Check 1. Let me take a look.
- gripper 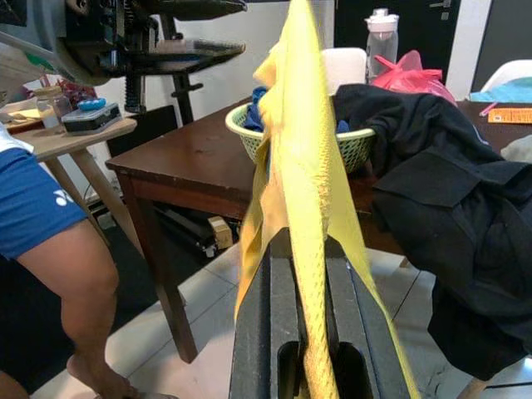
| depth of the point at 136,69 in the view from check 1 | 0.24 m |
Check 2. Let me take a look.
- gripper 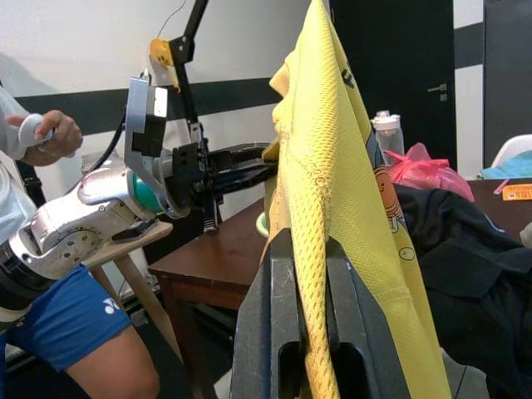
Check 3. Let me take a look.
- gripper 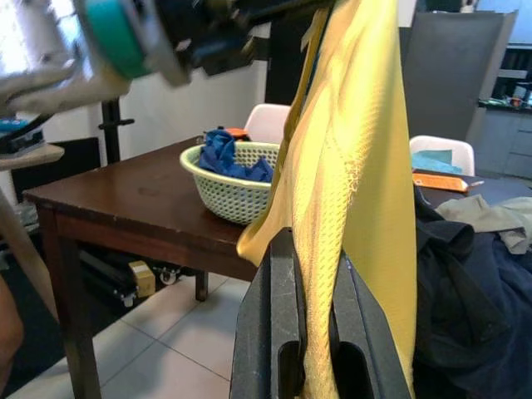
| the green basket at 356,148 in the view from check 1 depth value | 0.52 m |
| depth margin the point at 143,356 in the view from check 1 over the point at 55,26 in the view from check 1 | 0.84 m |
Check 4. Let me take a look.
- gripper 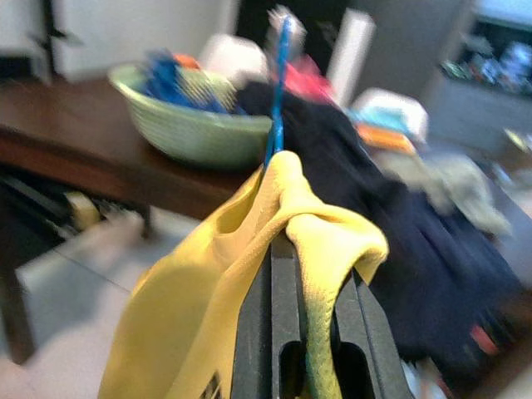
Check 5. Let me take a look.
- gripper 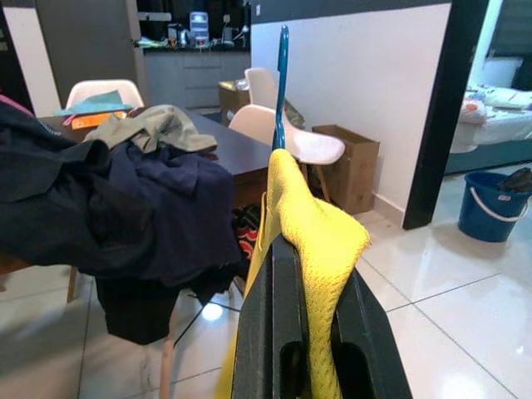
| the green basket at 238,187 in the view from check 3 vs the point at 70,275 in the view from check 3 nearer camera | the green basket at 238,187 in the view from check 3 |
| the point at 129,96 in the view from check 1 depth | 0.26 m |
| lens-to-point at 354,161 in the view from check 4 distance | 0.51 m |
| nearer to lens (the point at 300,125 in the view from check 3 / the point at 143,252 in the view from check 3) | the point at 300,125 in the view from check 3 |
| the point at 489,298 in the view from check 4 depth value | 0.44 m |
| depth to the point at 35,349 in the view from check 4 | 0.83 m |
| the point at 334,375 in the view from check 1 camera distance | 0.07 m |
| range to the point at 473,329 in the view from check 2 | 0.41 m |
